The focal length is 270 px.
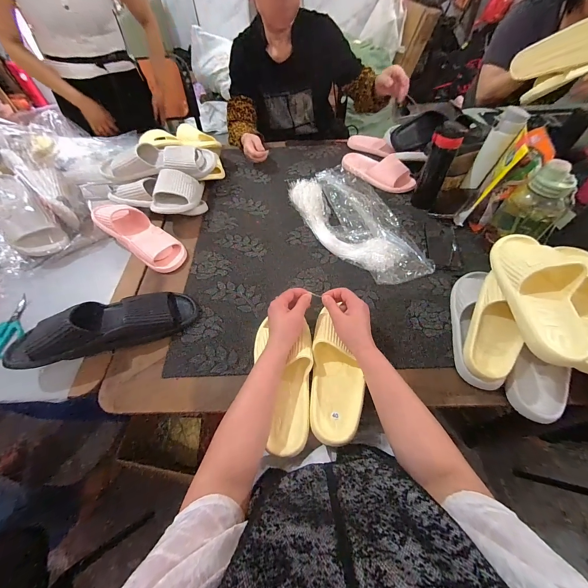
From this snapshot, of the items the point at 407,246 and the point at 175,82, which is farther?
the point at 175,82

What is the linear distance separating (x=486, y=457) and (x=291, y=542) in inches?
42.24

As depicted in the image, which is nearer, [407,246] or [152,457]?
[407,246]

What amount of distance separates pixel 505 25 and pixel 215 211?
120.5cm

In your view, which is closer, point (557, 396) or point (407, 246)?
point (557, 396)

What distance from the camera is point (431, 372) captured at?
523 millimetres

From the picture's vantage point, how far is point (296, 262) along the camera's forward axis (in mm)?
695

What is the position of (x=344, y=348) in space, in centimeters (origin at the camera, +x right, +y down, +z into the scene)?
(8.9, 9.6, 48.5)

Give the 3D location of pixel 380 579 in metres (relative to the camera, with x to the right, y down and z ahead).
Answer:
(0.071, 0.236, 0.226)

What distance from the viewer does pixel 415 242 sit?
2.349 ft

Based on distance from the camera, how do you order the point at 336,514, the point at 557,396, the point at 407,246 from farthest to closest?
the point at 407,246, the point at 557,396, the point at 336,514

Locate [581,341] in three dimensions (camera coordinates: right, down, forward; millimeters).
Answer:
(431, 71, 412)

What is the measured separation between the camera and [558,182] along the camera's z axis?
0.561 m

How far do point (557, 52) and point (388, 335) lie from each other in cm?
97.2

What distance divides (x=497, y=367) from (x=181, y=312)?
2.013 ft

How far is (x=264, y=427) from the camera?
41.8 centimetres

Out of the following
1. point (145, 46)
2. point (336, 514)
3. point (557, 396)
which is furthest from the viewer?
point (145, 46)

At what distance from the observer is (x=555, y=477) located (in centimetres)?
91.6

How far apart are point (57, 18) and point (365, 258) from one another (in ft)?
4.056

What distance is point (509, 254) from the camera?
492mm

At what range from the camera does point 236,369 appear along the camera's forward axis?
532 mm

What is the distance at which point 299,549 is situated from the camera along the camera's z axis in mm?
258

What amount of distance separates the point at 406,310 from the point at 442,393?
0.600 ft
